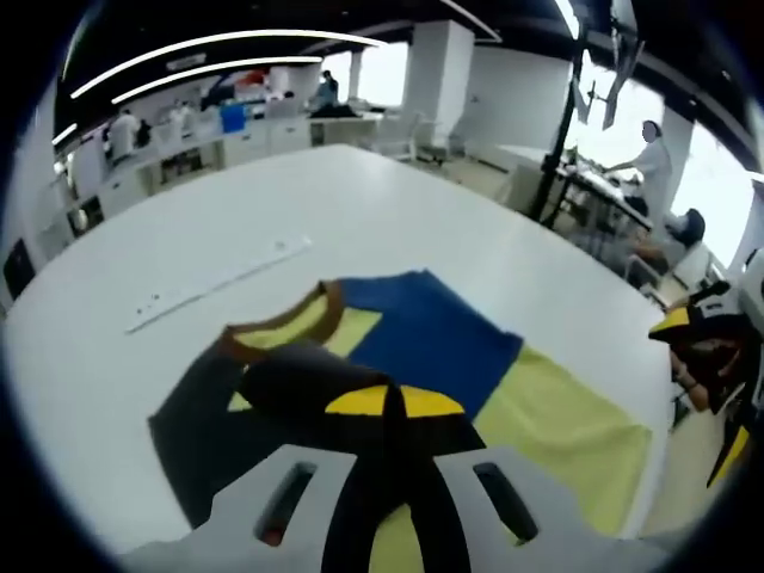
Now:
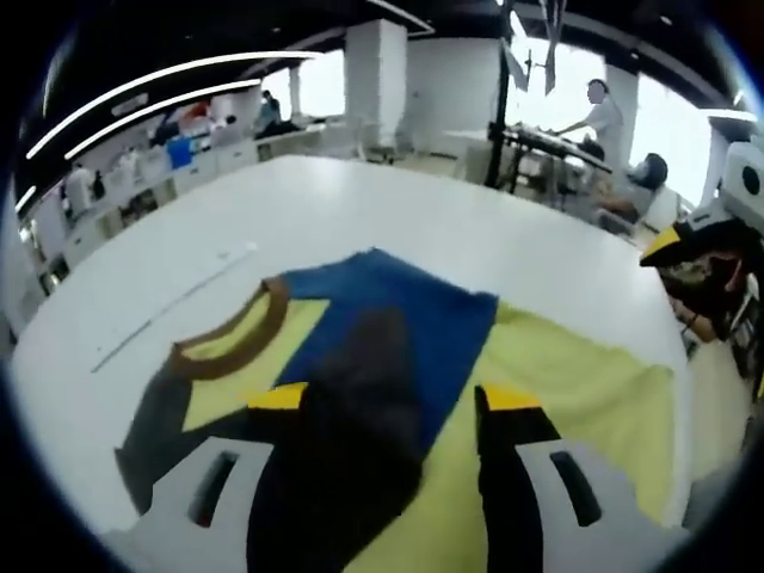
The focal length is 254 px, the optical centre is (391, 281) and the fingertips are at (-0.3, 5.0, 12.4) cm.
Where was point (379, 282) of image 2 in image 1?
[427, 305]
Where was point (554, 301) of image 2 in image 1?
[569, 351]
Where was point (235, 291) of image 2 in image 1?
[290, 286]
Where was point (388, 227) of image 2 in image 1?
[439, 248]
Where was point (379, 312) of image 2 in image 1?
[423, 333]
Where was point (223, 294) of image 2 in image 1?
[278, 285]
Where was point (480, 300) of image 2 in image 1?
[508, 338]
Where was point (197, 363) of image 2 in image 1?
[250, 350]
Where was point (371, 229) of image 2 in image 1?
[424, 248]
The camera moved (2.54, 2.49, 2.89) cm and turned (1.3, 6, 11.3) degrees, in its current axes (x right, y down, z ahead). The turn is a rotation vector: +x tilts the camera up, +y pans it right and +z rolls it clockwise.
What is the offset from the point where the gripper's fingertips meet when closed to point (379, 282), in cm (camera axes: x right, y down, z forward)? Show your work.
Match in image 1: (427, 305)
Lens distortion: small
Corrected for the turn = (427, 305) rotated by (-1.3, -6, -11.3) degrees = (405, 306)
Disparity in x = 405 - 379 = 26 px
Pixels from centre = 405 - 391 = 14 px
Depth = (focal length * move right - pixels from centre * move ahead) / disparity = (254 * 2.54 - 14 * 2.89) / 26 = (645.16 - 40.46) / 26 = 604.7 / 26 = 23.3 cm
Right of the camera = (x - centre x) * depth / focal length = (379 - 391) * 23.3 / 254 = -1.1 cm
Down from the camera = (y - centre y) * depth / focal length = (282 - 281) * 23.3 / 254 = 0.1 cm
From the fingertips = (right, down, depth) - fingertips = (-1.1, 0.1, 23.3) - (-0.3, 5.0, 12.4) = (-0.8, -4.9, 10.9) cm
Is that point where the fingertips would close? no
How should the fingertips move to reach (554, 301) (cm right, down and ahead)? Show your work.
Match in image 1: (569, 351)
Lens distortion: too large to triangulate
Depth by eye ≈ 22.1 cm
Right of the camera ≈ 16.6 cm
Down from the camera ≈ 2.0 cm
From the fingertips = (right, down, depth) - fingertips = (16.6, 2.0, 22.1) - (-0.3, 5.0, 12.4) = (16.9, -3.0, 9.7) cm
Is that point where the fingertips would close? no
